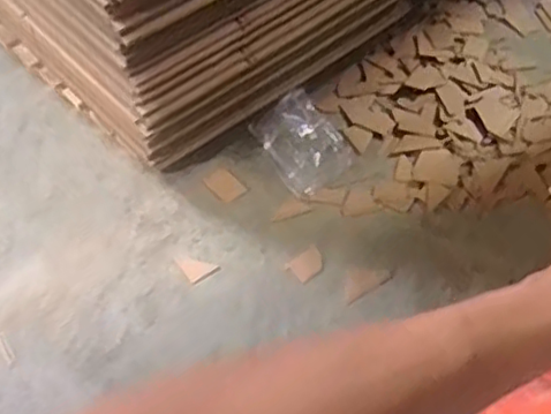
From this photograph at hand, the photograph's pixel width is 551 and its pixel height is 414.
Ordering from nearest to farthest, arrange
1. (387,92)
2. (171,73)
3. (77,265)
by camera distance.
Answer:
(171,73) → (77,265) → (387,92)

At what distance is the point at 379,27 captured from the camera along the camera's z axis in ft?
6.682

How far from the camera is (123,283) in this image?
5.747 feet

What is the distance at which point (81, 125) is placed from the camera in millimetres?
2081

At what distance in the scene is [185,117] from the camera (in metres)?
1.702

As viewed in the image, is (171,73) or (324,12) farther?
(324,12)

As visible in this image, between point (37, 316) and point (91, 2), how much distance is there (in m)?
0.744

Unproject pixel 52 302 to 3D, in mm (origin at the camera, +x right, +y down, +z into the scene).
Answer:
(-520, 224, 1730)

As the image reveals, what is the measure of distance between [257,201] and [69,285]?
494 millimetres

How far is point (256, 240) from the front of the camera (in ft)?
5.717

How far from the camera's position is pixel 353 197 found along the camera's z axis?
1.827 meters

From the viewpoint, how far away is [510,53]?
2.090m

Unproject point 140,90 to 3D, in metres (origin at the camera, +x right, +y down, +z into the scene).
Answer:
(-0.289, -0.249, 1.585)

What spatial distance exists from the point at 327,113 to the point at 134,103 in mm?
587

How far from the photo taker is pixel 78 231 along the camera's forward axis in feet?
5.983

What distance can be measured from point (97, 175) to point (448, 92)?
0.976 m

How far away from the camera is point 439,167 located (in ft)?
6.089

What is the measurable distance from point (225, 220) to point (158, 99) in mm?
357

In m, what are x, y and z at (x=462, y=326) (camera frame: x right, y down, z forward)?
(0.077, 0.049, 0.297)

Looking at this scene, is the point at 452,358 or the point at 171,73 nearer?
the point at 452,358

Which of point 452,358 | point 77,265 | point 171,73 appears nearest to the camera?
point 452,358

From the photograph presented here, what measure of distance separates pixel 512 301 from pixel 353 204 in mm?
1515

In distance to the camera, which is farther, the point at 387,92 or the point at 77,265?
the point at 387,92
